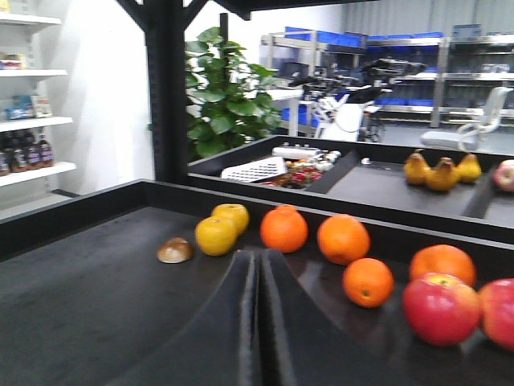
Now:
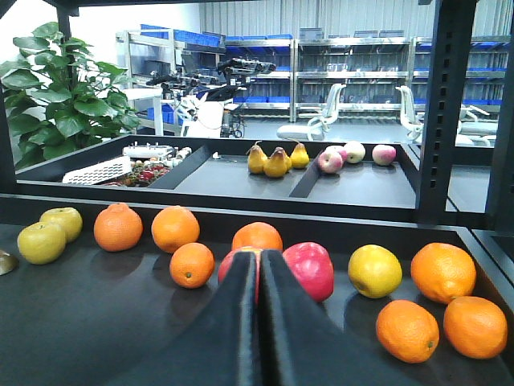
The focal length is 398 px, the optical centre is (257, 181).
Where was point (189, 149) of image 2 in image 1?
[337, 153]
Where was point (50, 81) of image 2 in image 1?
[208, 82]
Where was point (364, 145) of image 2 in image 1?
out of view
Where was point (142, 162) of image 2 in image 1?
[292, 163]
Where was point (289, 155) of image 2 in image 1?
[456, 167]
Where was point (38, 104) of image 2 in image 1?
[195, 103]
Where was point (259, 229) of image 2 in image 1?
[447, 253]
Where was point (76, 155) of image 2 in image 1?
[234, 153]
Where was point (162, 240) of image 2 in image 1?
[330, 250]
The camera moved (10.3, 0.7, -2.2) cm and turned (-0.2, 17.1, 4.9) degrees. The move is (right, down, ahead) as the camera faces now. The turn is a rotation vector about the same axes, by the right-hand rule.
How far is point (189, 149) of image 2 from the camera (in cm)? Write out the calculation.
In image 1: (337, 153)
Lens distortion: small
With the camera's turn undone = (337, 153) rotated by (0.2, -17.1, -4.9) degrees = (214, 150)
Shift in x = 214 - 189 = 25 px
Pixels from centre = 214 - 257 = -43 px
Depth = (focal length * move right - pixels from centre * move ahead) / shift = (398 * 10.3 - (-43) * (-2.2)) / 25 = (4099.4 - 94.6) / 25 = 4004.8 / 25 = 160.2 cm
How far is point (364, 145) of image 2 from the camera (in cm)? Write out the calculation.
In image 1: out of view, so can't triangulate
Estimated depth ≈ 147.7 cm
